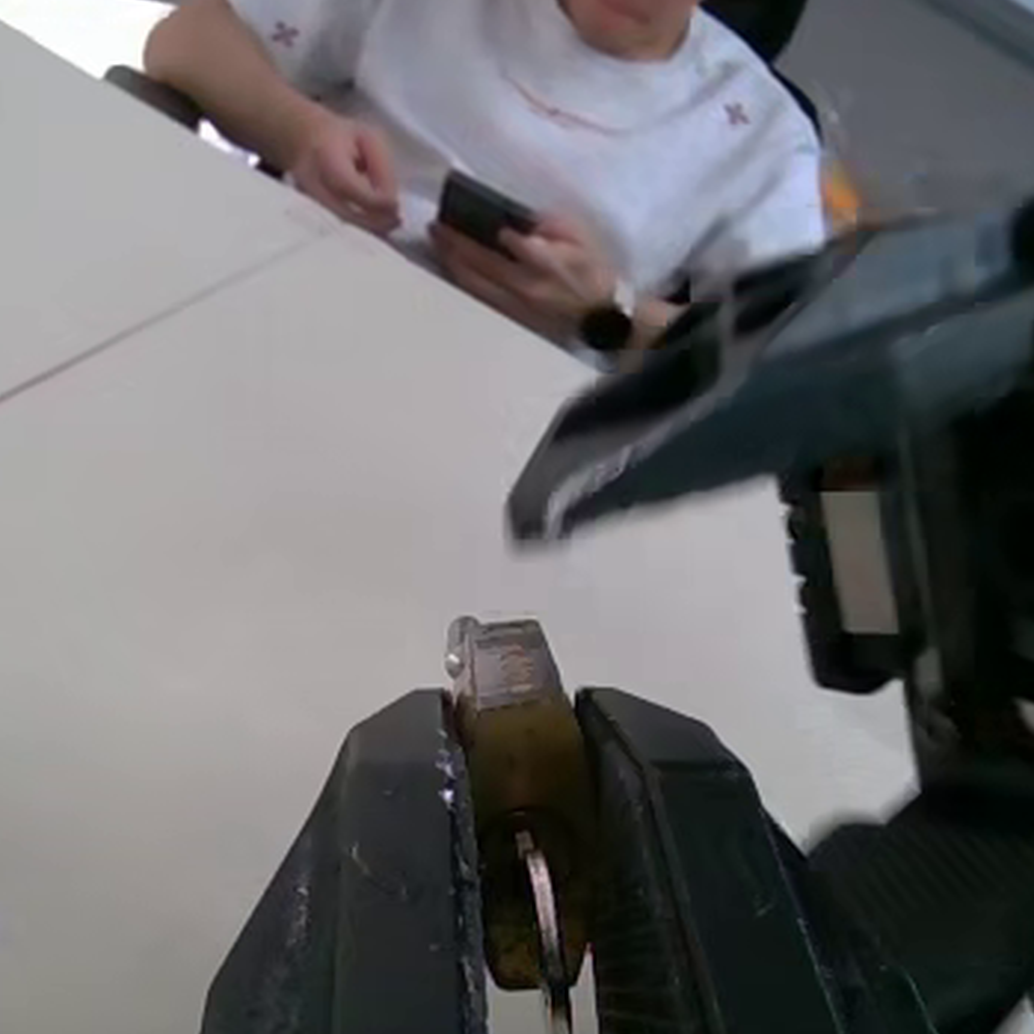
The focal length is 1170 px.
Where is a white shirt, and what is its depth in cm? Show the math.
Location: (428, 28)
Edges: (274, 58), (818, 145)
Apparent size = √((818 - 274)² + (145 - 58)²) = 551 px
True size ≈ 46.5 cm
Distance = focal length · true size / apparent size = 1170 · 46.5 / 551 = 98.7 cm
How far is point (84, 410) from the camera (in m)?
0.371
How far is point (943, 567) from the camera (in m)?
0.147
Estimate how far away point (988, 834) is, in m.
0.137
